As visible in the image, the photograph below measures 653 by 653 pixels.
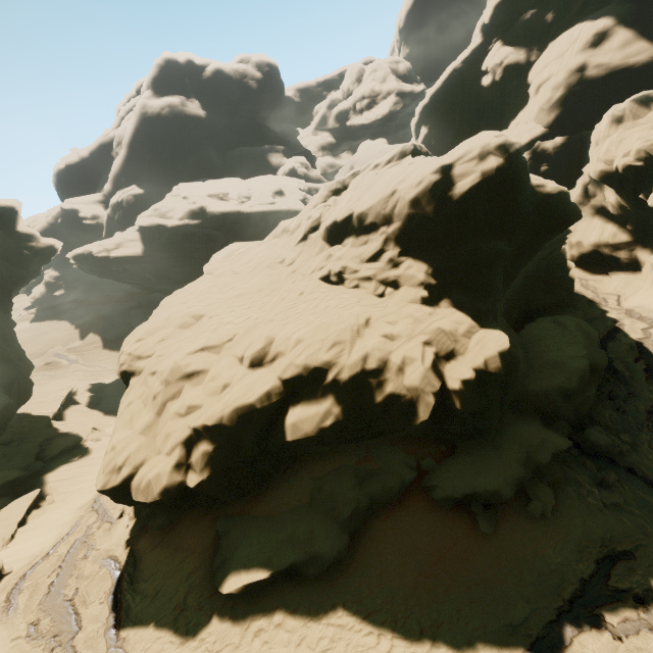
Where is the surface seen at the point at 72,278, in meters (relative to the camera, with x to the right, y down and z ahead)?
(-48.41, -9.25, 62.34)

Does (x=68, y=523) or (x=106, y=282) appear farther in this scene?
(x=106, y=282)

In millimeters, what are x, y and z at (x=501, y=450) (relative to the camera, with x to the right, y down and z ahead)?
(6310, 4470, 11773)

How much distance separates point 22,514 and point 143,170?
72.3m

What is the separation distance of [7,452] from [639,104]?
4960cm

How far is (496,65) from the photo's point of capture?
111 feet

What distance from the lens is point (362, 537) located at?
10680 mm

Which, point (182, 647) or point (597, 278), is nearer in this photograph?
point (182, 647)

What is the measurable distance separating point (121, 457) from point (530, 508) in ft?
47.1

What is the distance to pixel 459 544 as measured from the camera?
10219 mm

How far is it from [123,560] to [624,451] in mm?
19714

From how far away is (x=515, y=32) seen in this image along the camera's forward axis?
33062 mm

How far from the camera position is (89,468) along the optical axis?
970 inches

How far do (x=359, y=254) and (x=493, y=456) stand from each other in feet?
32.1

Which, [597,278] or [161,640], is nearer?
[161,640]

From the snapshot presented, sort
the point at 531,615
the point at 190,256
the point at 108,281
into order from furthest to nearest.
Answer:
the point at 108,281, the point at 190,256, the point at 531,615

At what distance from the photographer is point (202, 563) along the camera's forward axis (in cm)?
1139

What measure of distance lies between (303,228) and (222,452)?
13386 millimetres

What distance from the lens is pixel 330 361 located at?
1109 cm

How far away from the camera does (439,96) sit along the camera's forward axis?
39.1 metres

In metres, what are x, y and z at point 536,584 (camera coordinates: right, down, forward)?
(5.98, 7.35, 9.31)

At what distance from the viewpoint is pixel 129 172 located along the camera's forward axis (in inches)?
2753

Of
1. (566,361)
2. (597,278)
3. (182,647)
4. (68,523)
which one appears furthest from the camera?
(597,278)
